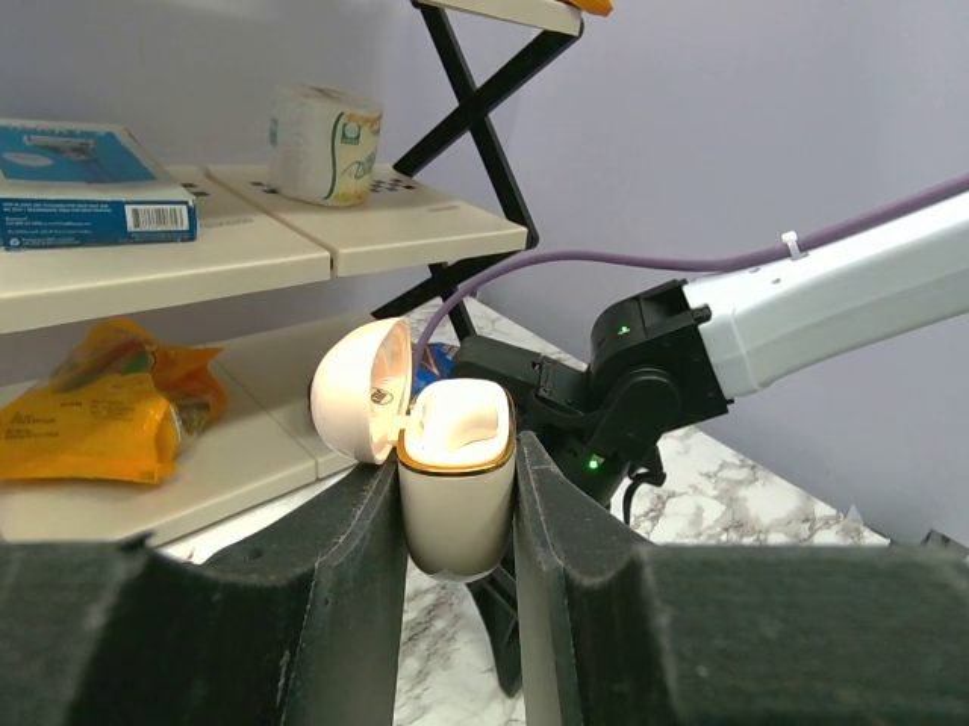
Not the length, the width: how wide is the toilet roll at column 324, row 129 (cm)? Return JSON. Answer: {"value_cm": 9.8}
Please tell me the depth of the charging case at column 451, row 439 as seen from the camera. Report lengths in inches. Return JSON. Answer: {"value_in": 4.2}
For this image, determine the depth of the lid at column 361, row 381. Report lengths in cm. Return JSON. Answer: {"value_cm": 10.2}
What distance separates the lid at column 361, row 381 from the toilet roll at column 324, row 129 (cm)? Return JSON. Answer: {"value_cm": 50.0}
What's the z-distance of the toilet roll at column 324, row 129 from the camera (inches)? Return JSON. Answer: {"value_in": 21.0}
